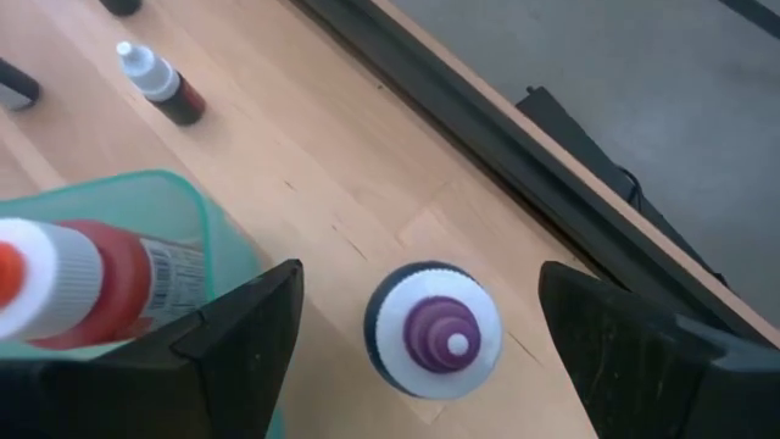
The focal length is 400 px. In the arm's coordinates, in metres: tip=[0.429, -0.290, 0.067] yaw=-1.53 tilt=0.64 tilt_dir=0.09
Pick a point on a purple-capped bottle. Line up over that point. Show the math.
Purple-capped bottle: at (435, 332)
Where the gripper would land: (427, 287)
Gap right in the image ≈ 0.000 m
Gap up in the image ≈ -0.012 m
Image right, in the arm's axes = (cos(yaw), sin(yaw)) = (cos(-1.53), sin(-1.53)) = (0.041, -0.999)
Image up, in the arm's axes = (-sin(yaw), cos(yaw)) = (0.999, 0.041)
Move = gap right × image right + gap up × image up = 0.000 × (0.041, -0.999) + (-0.012) × (0.999, 0.041) = (-0.012, 0.000) m
Target = tip + move = (0.429, -0.290) + (-0.012, 0.000) = (0.417, -0.290) m
Distance to move = √((-0.012)² + 0.000²) = 0.012 m
Already lined up (within 0.02 m)? 0.012 < 0.02, so yes
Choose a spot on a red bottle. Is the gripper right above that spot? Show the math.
Red bottle: at (90, 287)
Where the gripper would land: (427, 287)
Gap right in the image ≈ -0.080 m
Gap up in the image ≈ -0.002 m
Image right, in the arm's axes = (cos(yaw), sin(yaw)) = (cos(-1.53), sin(-1.53)) = (0.041, -0.999)
Image up, in the arm's axes = (-sin(yaw), cos(yaw)) = (0.999, 0.041)
Move = gap right × image right + gap up × image up = -0.080 × (0.041, -0.999) + (-0.002) × (0.999, 0.041) = (-0.005, 0.080) m
Target = tip + move = (0.429, -0.290) + (-0.005, 0.080) = (0.424, -0.210) m
Distance to move = √((-0.005)² + 0.080²) = 0.080 m
Lined up (within 0.02 m)? 0.080 ≥ 0.02, so no
